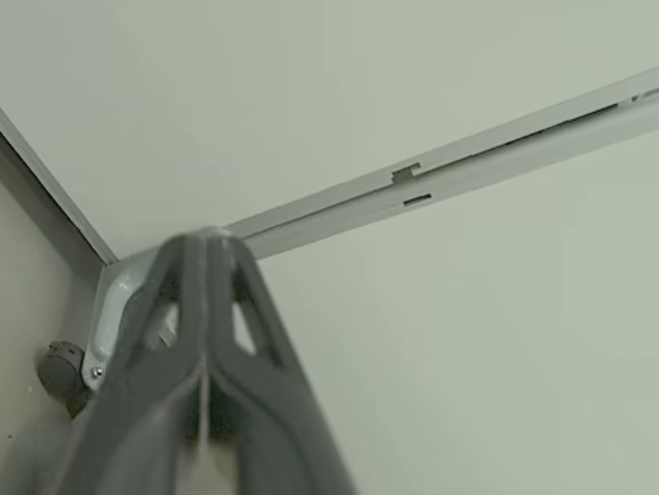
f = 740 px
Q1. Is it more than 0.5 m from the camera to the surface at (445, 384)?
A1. Yes.

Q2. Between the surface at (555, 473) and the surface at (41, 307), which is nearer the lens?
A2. I'd say the surface at (41, 307).

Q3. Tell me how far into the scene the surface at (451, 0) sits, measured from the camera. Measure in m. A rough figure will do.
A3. Depth: 0.79 m.

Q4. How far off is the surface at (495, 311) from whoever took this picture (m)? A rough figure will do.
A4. 1.11 m, roughly.

